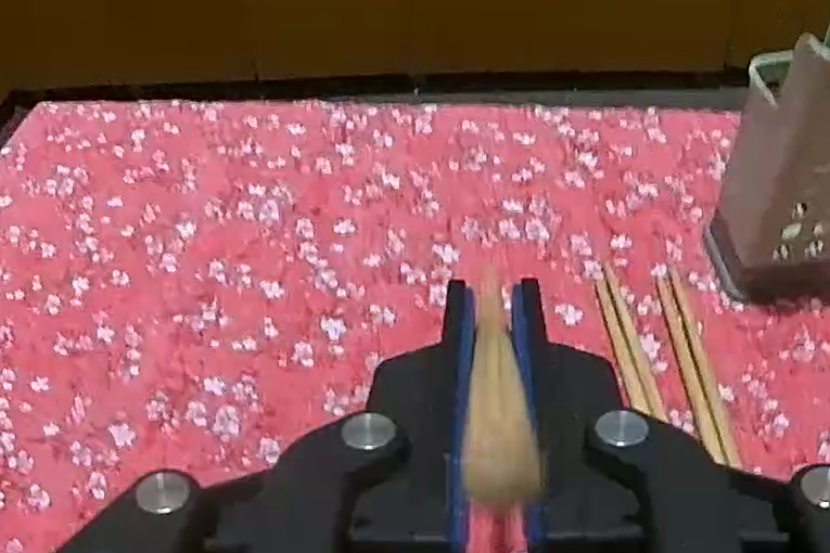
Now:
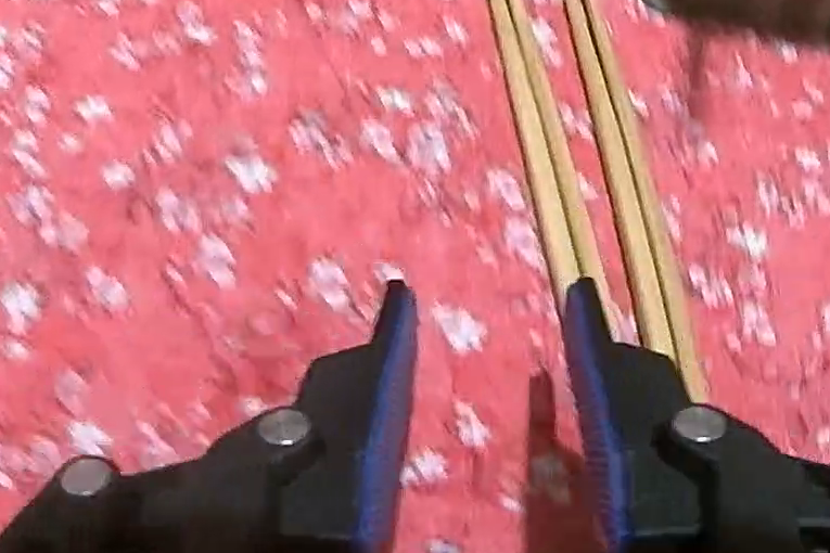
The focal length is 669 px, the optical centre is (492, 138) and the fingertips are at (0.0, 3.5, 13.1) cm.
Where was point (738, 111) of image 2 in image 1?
[805, 379]
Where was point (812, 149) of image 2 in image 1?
out of view
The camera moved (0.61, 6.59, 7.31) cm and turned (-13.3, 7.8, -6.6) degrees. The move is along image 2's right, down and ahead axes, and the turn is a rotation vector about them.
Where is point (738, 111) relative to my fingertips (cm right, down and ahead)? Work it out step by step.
In image 1: (805, 379)
Lens distortion: too large to triangulate
Depth by eye ≈ 22.3 cm
Right of the camera ≈ 8.6 cm
Down from the camera ≈ -0.9 cm
From the fingertips = (right, down, depth) - fingertips = (8.6, -0.9, 22.3) - (0.0, 3.5, 13.1) = (8.6, -4.4, 9.2) cm
Would closing now pinch that exact spot? no
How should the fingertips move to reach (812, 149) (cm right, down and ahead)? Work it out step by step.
In image 1: out of view, so can't triangulate
Depth by eye ≈ 21.8 cm
Right of the camera ≈ 11.4 cm
Down from the camera ≈ 0.4 cm
From the fingertips = (right, down, depth) - fingertips = (11.4, 0.4, 21.8) - (0.0, 3.5, 13.1) = (11.4, -3.1, 8.7) cm
Would closing now pinch that exact spot? no
